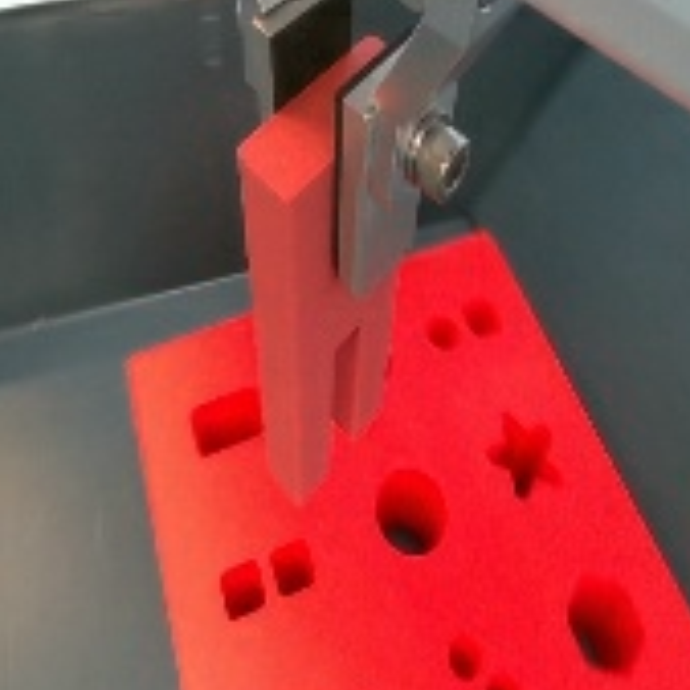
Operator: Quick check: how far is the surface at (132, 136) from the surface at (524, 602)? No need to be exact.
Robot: About 11 in.
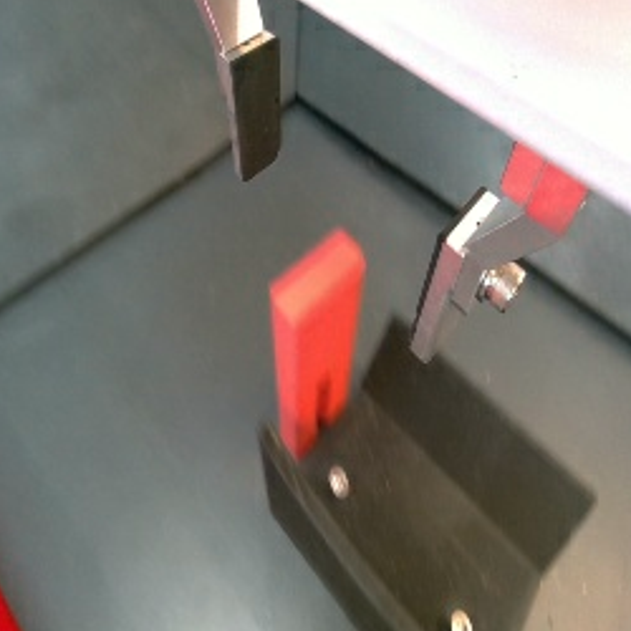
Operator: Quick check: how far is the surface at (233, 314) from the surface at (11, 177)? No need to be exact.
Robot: About 7 in.
